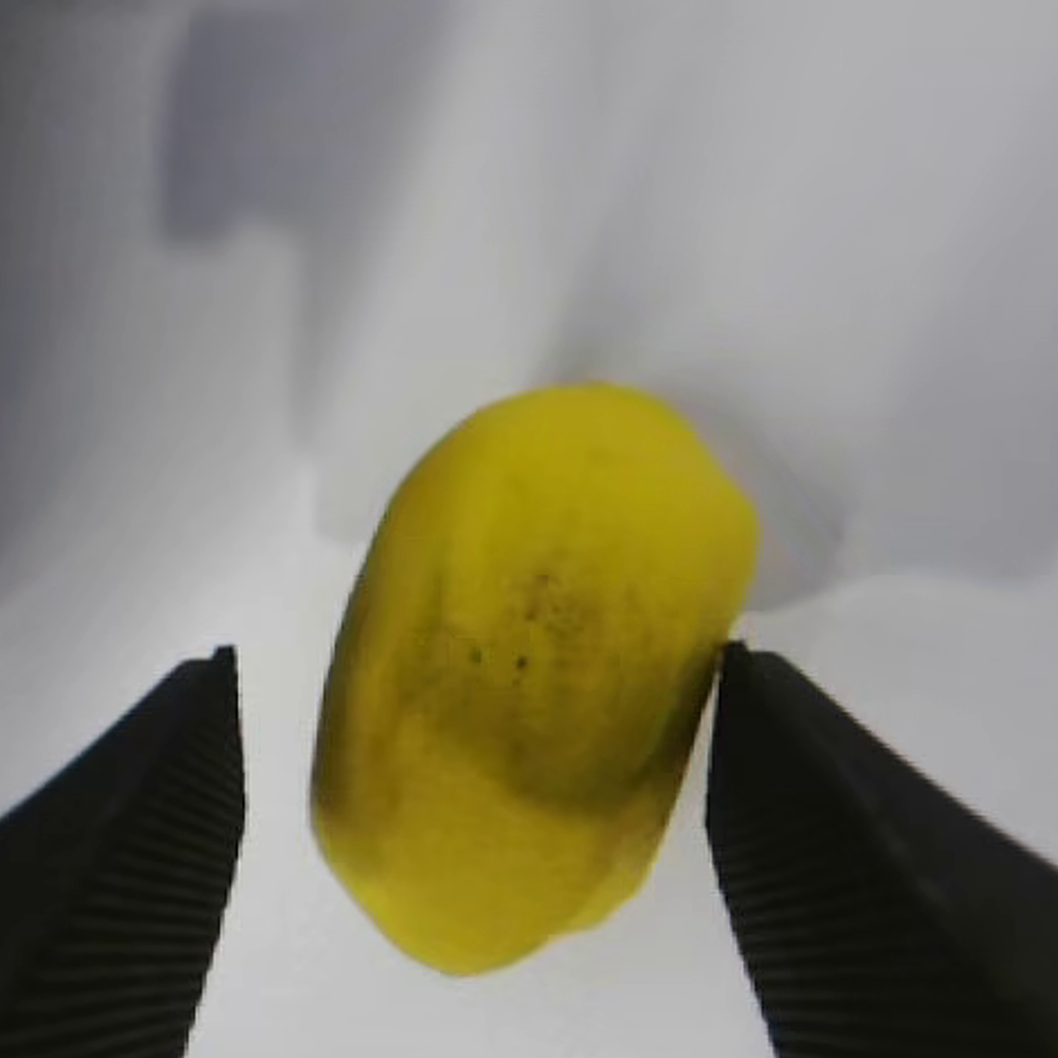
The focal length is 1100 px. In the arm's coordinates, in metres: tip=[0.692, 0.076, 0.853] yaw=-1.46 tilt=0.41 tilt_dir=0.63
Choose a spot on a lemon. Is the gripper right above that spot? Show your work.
Lemon: pixel (535, 675)
Where the gripper would land: (470, 729)
Offset right in the picture ≈ 0.008 m
Offset up in the picture ≈ 0.007 m
Picture right, in the arm's axes = (cos(yaw), sin(yaw)) = (cos(-1.46), sin(-1.46)) = (0.111, -0.994)
Picture up, in the arm's axes = (-sin(yaw), cos(yaw)) = (0.994, 0.111)
Move = offset right · picture right + offset up · picture up = 0.008 · (0.111, -0.994) + 0.007 · (0.994, 0.111) = (0.008, -0.007) m
Target = tip + move = (0.692, 0.076) + (0.008, -0.007) = (0.700, 0.069) m
Length of the move = √(0.008² + (-0.007)²) = 0.011 m
Lined up (within 0.02 m)? 0.011 < 0.02, so yes
